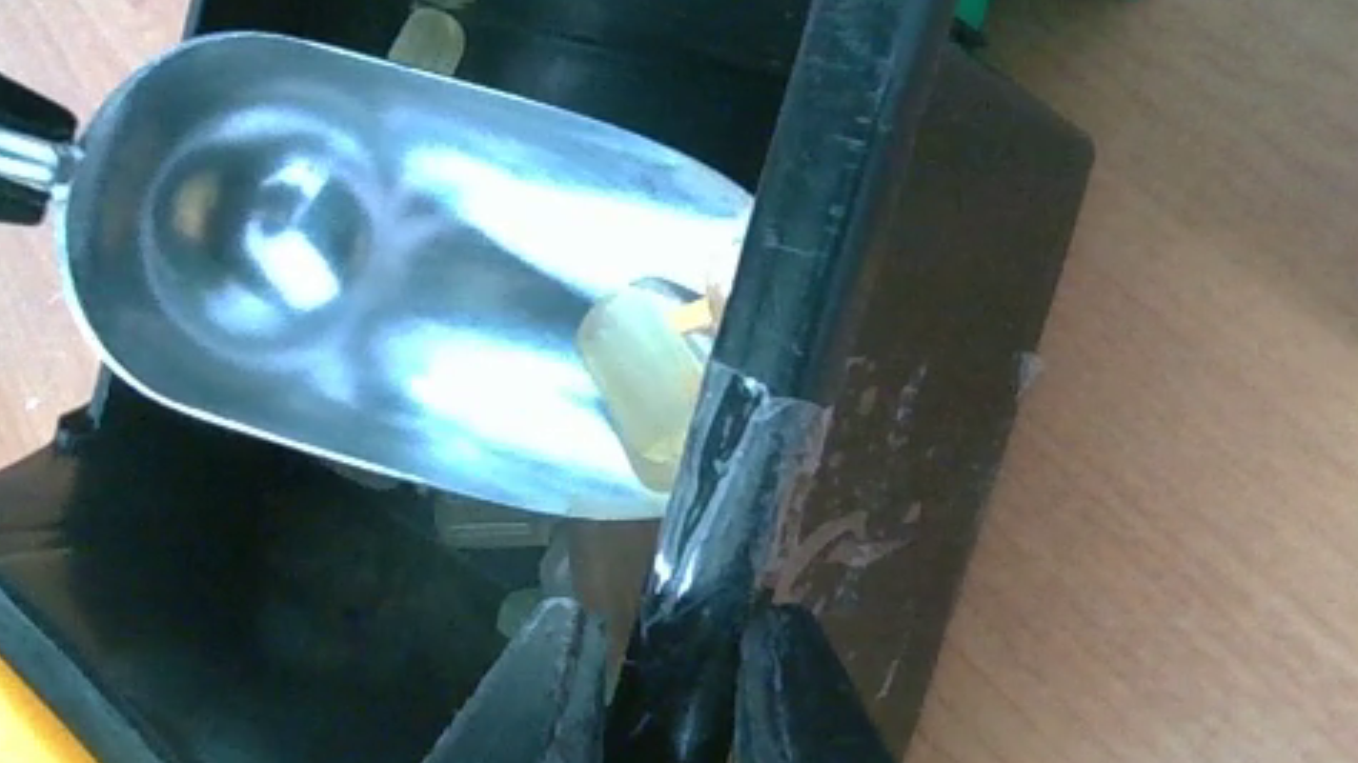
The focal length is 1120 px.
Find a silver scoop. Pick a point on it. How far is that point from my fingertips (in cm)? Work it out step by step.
Where the fingertips would meet: at (677, 666), depth ≈ 9.5 cm
Silver scoop: at (341, 255), depth ≈ 16.3 cm
Forward = object depth - fingertip depth = 16.3 - 9.5 = 6.8 cm
Right of the fingertips ≈ -4.8 cm
Down from the fingertips ≈ -3.6 cm
Distance = sqrt(forward^2 + right^2 + down^2) = sqrt(6.8^2 + (-4.8)^2 + (-3.6)^2) = 9.1 cm
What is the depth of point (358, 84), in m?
0.16
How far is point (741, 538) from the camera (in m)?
0.09
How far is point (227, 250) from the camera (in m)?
0.17
